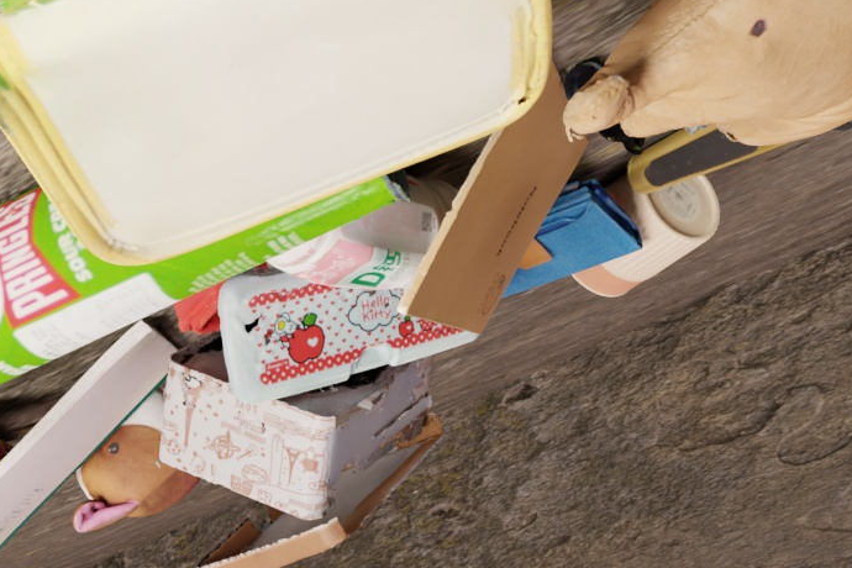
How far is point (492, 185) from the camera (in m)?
0.642
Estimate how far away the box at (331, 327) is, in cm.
73.5
